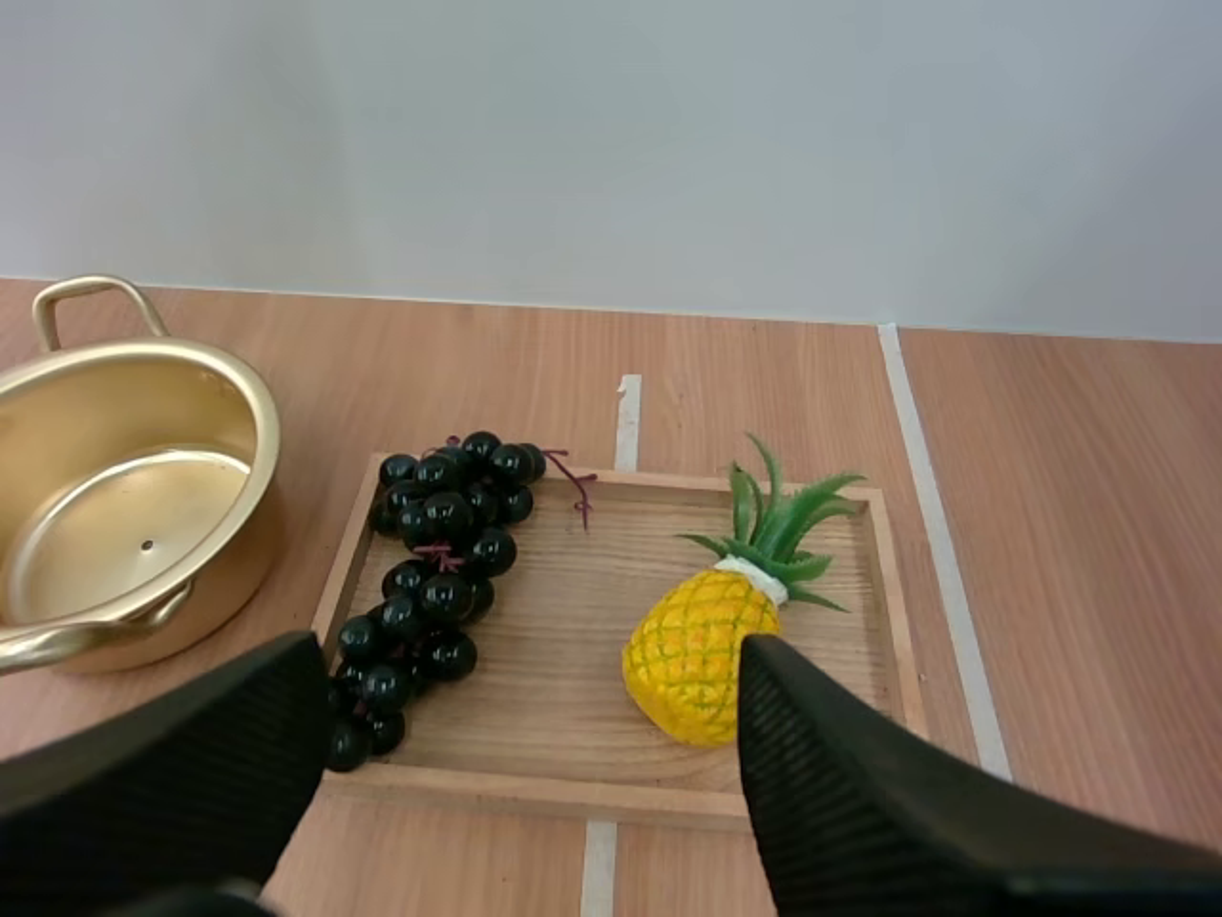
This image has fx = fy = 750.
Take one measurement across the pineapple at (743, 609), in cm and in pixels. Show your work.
Actual span ≈ 11.5 cm
Opposite edges: (677, 739), (806, 487)
Apparent span = √((806 − 677)² + (739 − 487)²) = 283 px
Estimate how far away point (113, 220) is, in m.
0.457
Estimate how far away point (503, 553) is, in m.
0.308
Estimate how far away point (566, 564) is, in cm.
36.2
